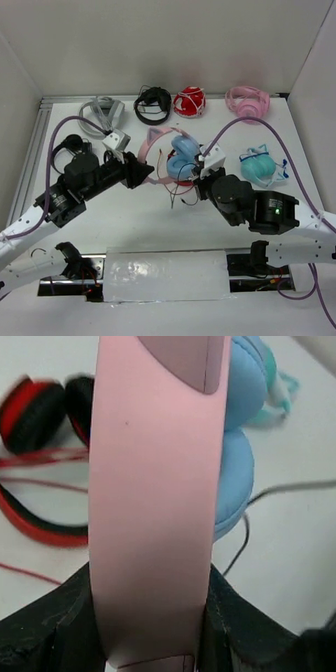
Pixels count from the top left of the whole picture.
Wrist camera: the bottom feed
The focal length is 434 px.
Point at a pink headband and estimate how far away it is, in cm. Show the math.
Pixel: (154, 472)
Edges: (89, 507), (215, 517)
Apparent size = sqrt((215 - 89)**2 + (517 - 507)**2) = 126 px
Real size ~ 2.8 cm
Distance = focal length * real size / apparent size = 434 * 2.8 / 126 = 9.6 cm
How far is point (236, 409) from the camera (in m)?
0.215
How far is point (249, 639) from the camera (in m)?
0.078
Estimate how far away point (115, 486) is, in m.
0.093
